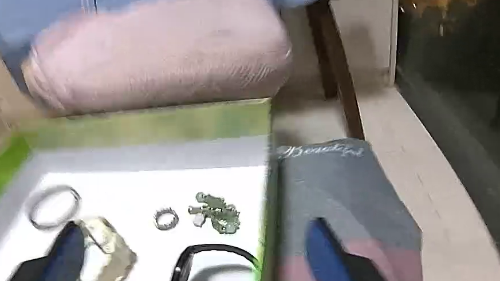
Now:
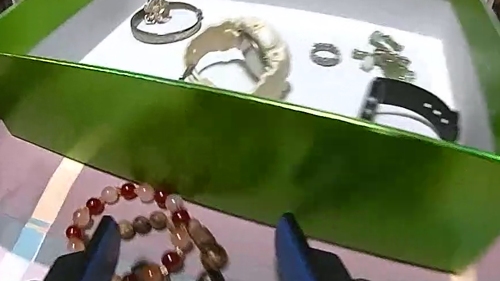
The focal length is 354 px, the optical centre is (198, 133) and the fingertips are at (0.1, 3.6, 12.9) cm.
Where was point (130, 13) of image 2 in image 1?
[29, 199]
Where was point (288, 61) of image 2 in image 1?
[122, 247]
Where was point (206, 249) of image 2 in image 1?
out of view
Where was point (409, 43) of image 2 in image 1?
[231, 187]
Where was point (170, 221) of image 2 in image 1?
out of view
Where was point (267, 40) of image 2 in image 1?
[101, 239]
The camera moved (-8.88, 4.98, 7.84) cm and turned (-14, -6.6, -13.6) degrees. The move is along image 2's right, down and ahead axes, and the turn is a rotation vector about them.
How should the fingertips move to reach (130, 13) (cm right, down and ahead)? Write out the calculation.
Match in image 1: (29, 199)
Lens distortion: too large to triangulate
Depth: about 30.0 cm
Right of the camera: about -6.1 cm
Down from the camera: about -10.8 cm
Offset = (right, down, depth) - fingertips = (-6.1, -10.8, 30.0) - (0.1, 3.6, 12.9) = (-6.2, -14.4, 17.1) cm
If I closed now, would that point be between the fingertips? no
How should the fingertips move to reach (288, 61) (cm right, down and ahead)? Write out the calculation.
Match in image 1: (122, 247)
Lens distortion: too large to triangulate
Depth: about 19.1 cm
Right of the camera: about 5.1 cm
Down from the camera: about -4.0 cm
Offset = (right, down, depth) - fingertips = (5.1, -4.0, 19.1) - (0.1, 3.6, 12.9) = (5.0, -7.6, 6.2) cm
If I closed now, would that point be between the fingertips? no
